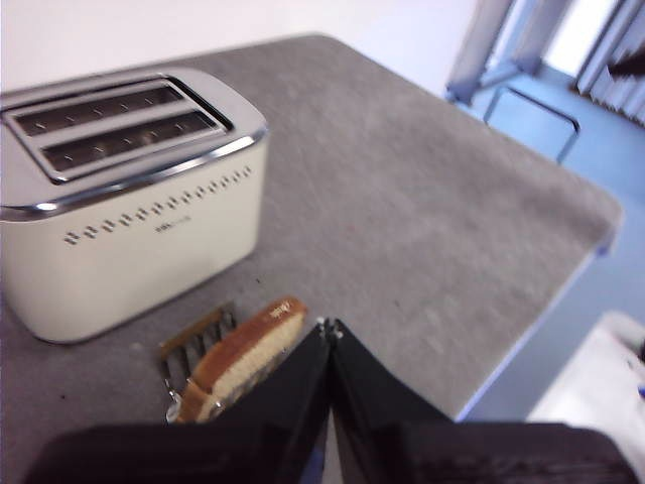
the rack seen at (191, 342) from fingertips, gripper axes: Left by 5.5 inches, then down by 7.3 inches, then forward by 11.5 inches
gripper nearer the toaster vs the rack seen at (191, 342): The toaster
